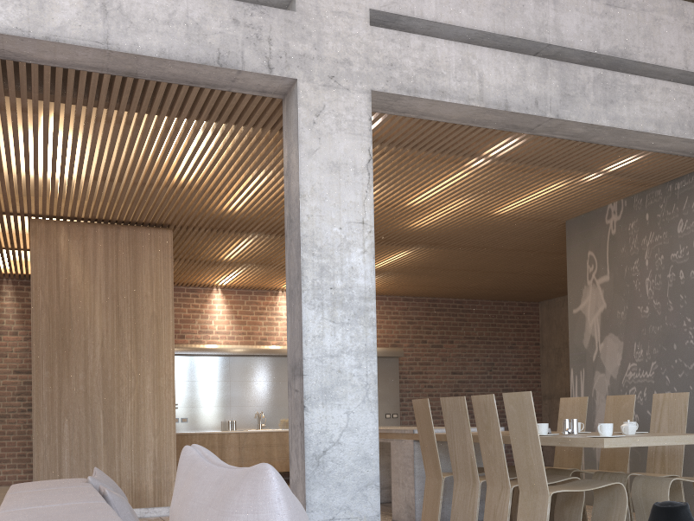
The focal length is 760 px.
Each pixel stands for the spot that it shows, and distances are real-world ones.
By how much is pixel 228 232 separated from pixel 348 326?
4536mm

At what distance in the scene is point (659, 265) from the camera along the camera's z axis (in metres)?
7.62

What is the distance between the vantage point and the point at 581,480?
5.10 m

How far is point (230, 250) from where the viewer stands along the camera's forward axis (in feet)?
33.1

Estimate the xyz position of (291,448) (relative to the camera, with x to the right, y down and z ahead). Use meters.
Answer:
(-0.37, 1.26, 4.99)

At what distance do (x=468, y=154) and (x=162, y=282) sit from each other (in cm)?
375

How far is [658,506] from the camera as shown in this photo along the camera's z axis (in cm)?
335

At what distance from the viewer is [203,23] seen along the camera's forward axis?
5.07 m

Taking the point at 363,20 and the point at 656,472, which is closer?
the point at 363,20

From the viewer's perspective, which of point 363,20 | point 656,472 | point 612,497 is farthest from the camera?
point 656,472

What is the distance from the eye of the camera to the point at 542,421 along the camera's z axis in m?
14.7

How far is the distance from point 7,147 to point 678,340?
6202mm

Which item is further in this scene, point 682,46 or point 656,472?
point 682,46

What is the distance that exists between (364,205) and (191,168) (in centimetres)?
228

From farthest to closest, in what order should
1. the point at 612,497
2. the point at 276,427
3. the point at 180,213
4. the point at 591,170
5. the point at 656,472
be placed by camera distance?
1. the point at 276,427
2. the point at 180,213
3. the point at 591,170
4. the point at 656,472
5. the point at 612,497

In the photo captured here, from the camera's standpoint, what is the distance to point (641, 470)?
7498mm

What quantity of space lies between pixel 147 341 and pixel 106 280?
0.77m

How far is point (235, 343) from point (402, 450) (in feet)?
20.0

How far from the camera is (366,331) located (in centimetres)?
507

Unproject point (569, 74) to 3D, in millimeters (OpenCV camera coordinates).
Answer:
(1685, -1376, 6117)

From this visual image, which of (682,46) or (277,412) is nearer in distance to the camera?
(682,46)

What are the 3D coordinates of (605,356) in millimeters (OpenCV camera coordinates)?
(2802, 1037, 8183)

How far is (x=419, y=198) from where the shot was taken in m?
7.99
